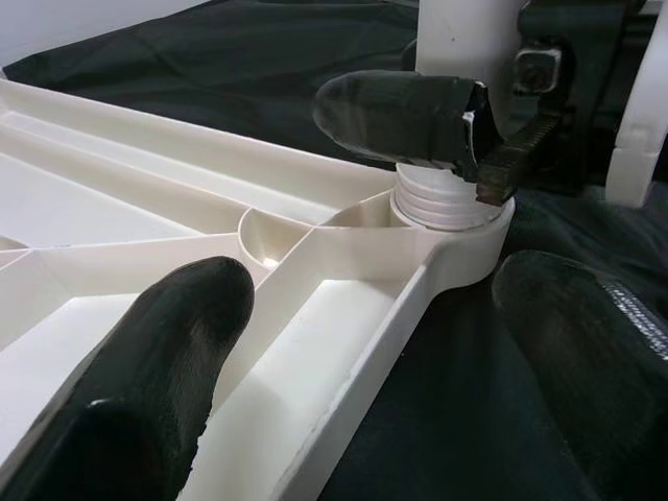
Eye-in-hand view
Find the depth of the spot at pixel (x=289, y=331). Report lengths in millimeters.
163 millimeters
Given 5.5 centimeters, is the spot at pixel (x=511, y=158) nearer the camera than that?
no
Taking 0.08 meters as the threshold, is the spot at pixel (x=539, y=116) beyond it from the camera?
yes
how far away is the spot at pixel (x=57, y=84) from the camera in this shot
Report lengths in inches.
15.4 inches
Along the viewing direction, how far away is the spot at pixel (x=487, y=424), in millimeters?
142 millimeters
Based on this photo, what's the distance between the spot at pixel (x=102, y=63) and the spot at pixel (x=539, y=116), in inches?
16.9 inches
